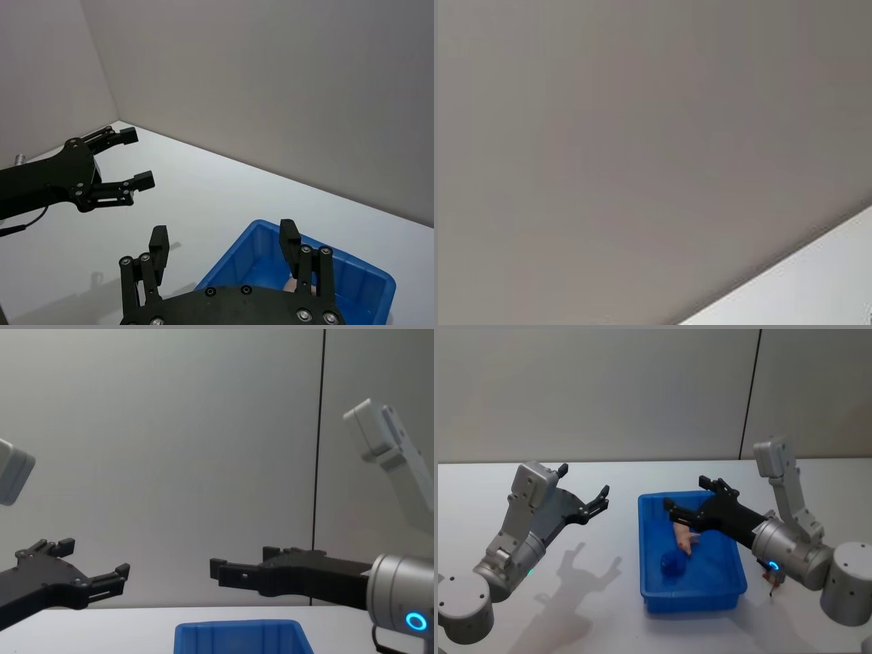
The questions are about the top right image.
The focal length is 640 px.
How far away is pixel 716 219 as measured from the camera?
512 millimetres

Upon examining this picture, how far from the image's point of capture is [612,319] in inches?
19.75

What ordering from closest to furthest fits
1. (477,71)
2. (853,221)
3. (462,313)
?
(477,71) → (462,313) → (853,221)

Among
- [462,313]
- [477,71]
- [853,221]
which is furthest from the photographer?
[853,221]

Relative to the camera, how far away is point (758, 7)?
47.2 cm

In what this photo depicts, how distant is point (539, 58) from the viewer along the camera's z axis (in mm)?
428

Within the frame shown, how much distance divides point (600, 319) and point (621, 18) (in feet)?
0.746

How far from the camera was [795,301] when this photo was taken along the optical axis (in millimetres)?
484

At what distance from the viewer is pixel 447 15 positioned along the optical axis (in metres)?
0.400

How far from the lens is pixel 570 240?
47.2 cm

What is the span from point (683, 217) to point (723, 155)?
0.191ft

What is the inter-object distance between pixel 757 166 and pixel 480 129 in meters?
0.215

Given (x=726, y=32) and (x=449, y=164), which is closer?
(x=449, y=164)

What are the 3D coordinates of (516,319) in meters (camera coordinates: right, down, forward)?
(-0.098, 0.112, 0.473)

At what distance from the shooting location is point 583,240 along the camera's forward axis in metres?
0.475

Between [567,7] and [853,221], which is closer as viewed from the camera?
[567,7]

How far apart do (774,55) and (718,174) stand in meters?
0.104

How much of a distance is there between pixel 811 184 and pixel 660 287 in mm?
154

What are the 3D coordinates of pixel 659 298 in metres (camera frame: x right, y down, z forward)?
(0.004, 0.107, 0.512)

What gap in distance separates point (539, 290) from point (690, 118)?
167 mm

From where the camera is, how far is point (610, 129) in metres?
0.459

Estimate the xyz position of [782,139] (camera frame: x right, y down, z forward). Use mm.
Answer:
(105, -19, 512)
